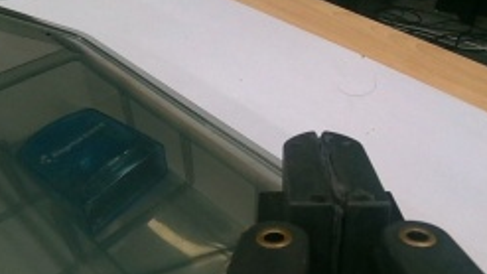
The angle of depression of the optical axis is 43°.
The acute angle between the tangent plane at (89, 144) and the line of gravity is 75°.
